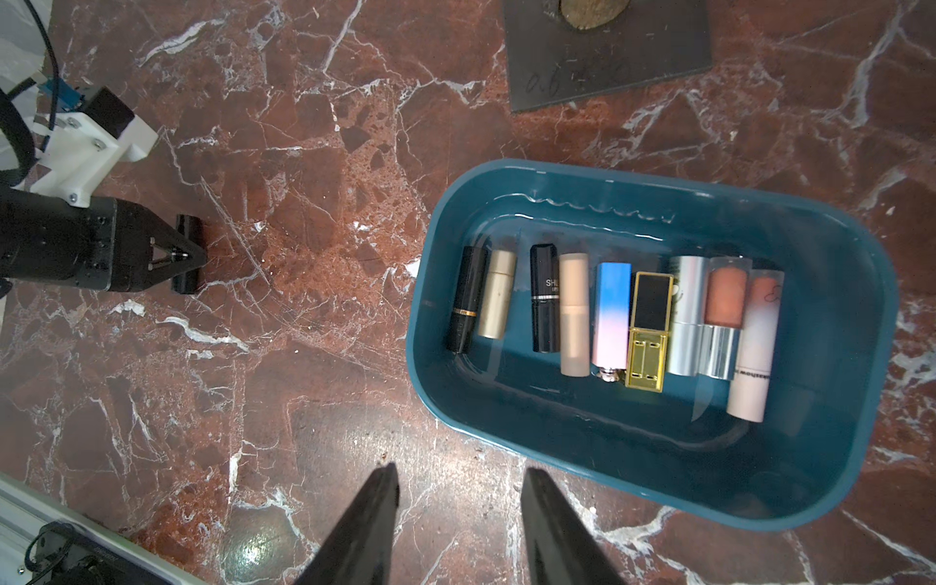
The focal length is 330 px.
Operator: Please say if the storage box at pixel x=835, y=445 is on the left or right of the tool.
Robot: I'd say right.
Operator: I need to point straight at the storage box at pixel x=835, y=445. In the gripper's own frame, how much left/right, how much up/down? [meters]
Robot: It's 0.194m right and 0.053m down in the gripper's frame.
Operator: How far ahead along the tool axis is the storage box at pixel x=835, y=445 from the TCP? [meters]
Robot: 0.058m forward.
